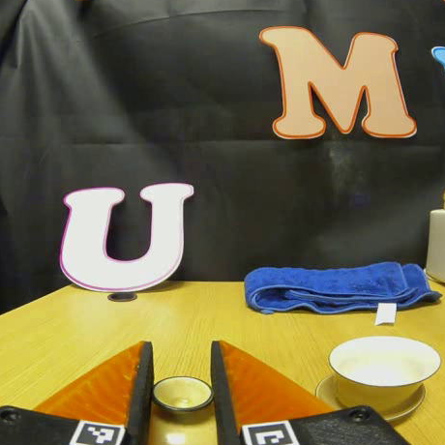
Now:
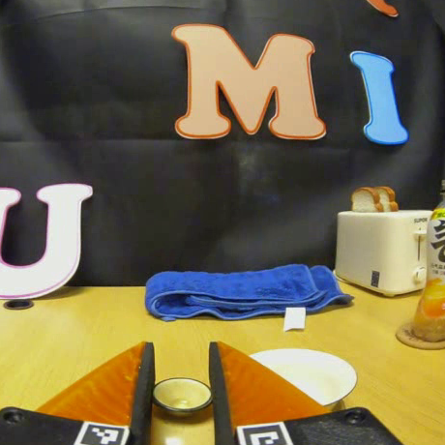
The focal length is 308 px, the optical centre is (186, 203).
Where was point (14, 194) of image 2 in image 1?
[119, 194]
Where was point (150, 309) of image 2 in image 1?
[250, 302]
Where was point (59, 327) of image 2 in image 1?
[162, 319]
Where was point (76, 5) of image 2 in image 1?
[160, 11]
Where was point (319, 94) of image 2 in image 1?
[407, 92]
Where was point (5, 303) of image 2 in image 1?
[109, 295]
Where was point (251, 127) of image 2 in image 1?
[345, 126]
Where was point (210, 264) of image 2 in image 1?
[307, 261]
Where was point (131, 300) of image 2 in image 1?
[230, 294]
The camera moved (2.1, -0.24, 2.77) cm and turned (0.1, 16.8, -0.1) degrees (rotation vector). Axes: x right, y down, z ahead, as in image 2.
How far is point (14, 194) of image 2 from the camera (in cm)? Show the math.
Same point in image 1: (119, 194)
Lens distortion: too large to triangulate
Estimated depth: about 60.4 cm
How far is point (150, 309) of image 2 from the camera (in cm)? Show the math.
Same point in image 1: (250, 302)
Lens distortion: too large to triangulate
Estimated depth: about 45.9 cm
